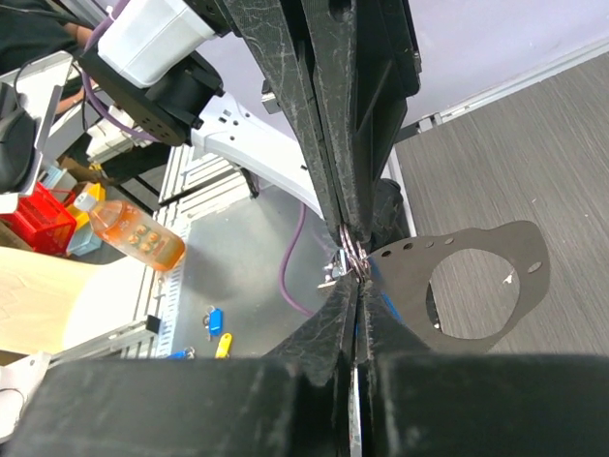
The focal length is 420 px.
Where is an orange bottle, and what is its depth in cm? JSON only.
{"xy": [126, 228], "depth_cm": 72.6}
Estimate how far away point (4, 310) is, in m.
1.439
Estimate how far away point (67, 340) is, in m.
1.467
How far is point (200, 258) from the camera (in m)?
0.810
